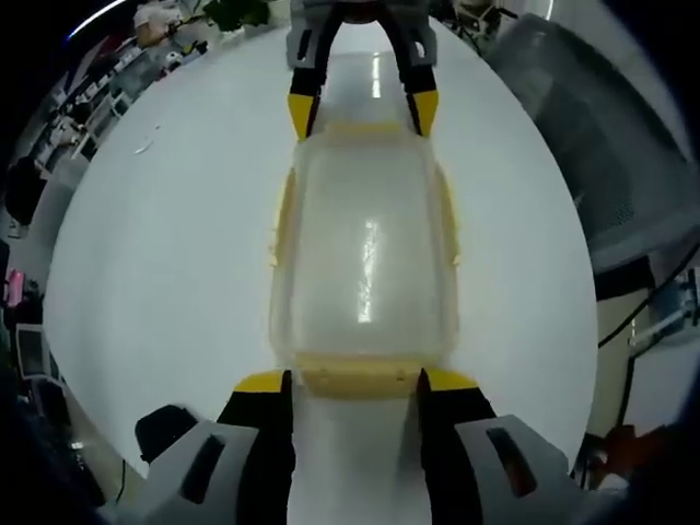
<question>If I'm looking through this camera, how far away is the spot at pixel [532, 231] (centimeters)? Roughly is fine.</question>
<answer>Depth: 15 centimeters.</answer>
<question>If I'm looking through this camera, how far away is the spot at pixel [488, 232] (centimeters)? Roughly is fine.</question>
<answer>Depth: 15 centimeters.</answer>
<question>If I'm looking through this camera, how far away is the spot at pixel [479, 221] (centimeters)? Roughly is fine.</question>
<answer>Depth: 15 centimeters.</answer>
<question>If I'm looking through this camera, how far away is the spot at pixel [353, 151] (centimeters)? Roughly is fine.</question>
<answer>Depth: 18 centimeters.</answer>
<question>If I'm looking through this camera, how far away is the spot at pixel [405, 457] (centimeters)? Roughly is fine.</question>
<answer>Depth: 10 centimeters.</answer>
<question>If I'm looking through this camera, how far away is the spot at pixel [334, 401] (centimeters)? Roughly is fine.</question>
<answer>Depth: 12 centimeters.</answer>
